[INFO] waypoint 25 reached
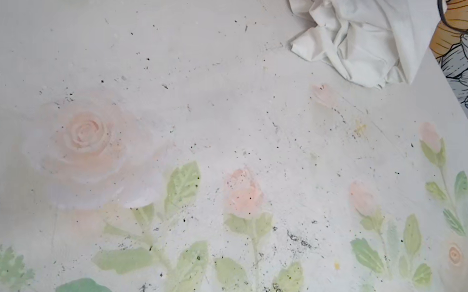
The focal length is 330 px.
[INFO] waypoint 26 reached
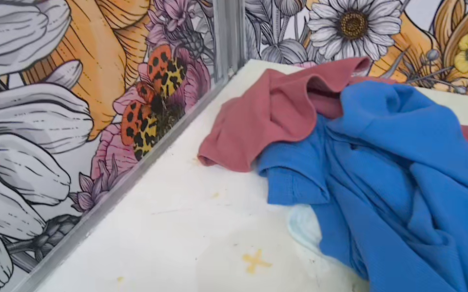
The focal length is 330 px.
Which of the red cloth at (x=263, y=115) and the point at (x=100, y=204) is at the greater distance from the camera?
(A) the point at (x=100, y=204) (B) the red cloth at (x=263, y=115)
A

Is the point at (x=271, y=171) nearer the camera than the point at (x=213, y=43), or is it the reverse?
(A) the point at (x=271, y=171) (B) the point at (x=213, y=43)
A

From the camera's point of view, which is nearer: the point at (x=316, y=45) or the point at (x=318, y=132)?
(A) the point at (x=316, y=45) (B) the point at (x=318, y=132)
B

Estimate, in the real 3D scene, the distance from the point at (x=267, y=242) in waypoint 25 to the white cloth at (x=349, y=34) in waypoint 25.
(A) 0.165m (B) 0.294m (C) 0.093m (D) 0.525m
B

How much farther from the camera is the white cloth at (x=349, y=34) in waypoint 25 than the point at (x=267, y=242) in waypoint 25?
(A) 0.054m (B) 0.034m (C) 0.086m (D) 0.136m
D

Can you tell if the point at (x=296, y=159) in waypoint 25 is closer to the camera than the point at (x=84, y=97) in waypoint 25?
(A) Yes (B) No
B

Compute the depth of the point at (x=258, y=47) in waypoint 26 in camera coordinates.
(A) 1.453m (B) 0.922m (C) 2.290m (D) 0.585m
D

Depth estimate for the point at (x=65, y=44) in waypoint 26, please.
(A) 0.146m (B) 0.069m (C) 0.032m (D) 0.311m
D

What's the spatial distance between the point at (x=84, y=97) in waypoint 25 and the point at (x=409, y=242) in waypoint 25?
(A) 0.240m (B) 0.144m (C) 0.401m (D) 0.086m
C

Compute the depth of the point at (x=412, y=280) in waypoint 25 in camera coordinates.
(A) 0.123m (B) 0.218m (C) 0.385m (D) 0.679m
C

